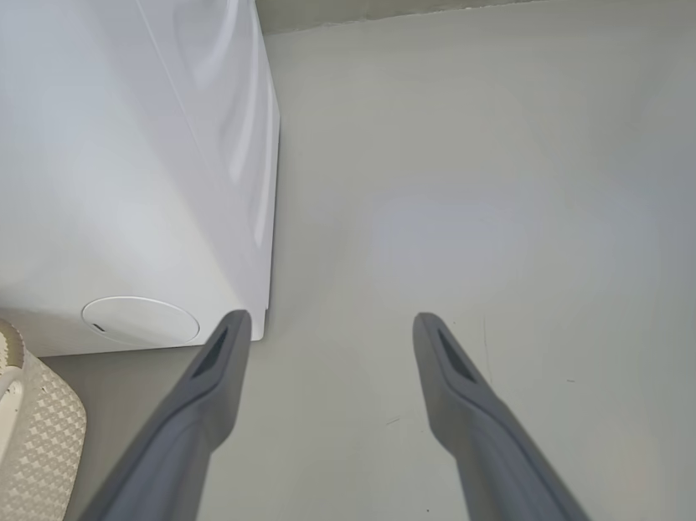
farther of the spot at (x=303, y=436) and the spot at (x=618, y=250):
the spot at (x=618, y=250)
